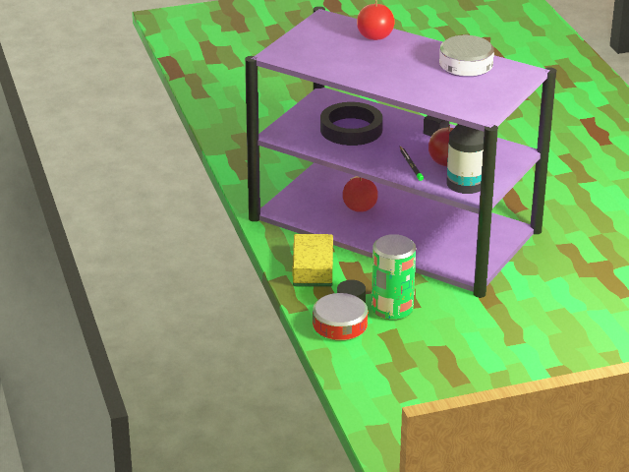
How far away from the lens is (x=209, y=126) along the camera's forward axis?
122.76 inches

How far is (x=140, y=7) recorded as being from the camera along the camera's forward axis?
17.982 feet

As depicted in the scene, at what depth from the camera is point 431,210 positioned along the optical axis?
2859mm

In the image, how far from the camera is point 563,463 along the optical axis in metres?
2.163

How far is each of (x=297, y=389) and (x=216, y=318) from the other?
33.9 cm

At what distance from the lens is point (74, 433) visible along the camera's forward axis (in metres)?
2.346

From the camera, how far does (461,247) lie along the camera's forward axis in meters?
2.767

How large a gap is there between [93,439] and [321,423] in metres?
1.657

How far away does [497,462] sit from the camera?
212.5 cm

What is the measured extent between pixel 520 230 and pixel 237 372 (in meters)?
1.238

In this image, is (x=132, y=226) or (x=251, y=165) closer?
(x=251, y=165)

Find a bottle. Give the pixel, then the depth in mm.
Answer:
(465, 159), 2593 mm

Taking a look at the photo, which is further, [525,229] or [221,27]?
[221,27]

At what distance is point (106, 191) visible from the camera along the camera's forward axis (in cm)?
453.8

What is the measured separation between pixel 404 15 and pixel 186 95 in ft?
1.831

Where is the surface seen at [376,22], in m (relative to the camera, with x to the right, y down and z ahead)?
(0.101, -0.345, 2.704)

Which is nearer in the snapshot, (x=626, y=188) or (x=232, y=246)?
(x=626, y=188)

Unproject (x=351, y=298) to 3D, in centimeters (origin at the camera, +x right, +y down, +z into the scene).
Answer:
(5.7, 9.7, 260.3)
